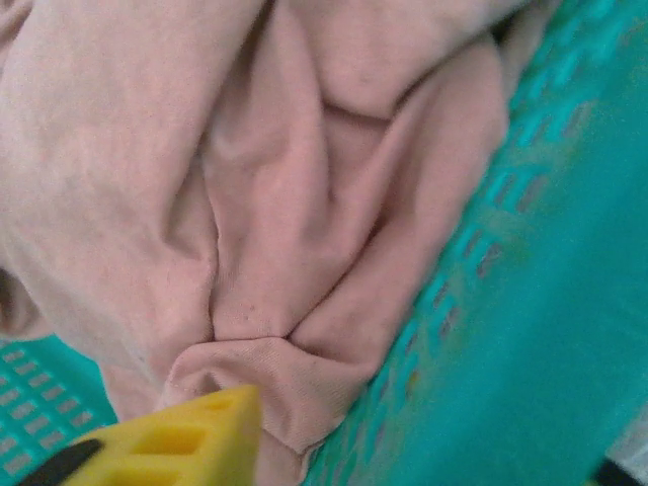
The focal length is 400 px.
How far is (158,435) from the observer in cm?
7.4

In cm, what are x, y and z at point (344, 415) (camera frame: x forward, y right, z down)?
(13.1, 0.8, 5.7)

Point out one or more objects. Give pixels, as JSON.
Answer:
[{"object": "pink shirt", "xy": [254, 203]}, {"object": "basket wall", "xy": [567, 254]}]

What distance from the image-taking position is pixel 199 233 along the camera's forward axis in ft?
0.448

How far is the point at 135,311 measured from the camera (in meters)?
0.145

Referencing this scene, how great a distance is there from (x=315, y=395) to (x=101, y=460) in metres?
0.073

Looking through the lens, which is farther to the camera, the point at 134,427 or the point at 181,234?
the point at 181,234

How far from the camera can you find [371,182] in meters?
0.120

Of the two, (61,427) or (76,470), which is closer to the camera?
(76,470)

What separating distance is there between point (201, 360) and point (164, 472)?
0.242 feet

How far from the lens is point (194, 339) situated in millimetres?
137

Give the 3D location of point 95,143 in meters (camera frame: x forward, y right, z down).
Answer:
(0.133, -0.075, -0.034)

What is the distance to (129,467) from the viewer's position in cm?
6.2

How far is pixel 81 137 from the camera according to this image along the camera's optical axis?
0.134 meters

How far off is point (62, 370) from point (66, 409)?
0.071 ft

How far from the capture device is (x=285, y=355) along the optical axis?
126 millimetres
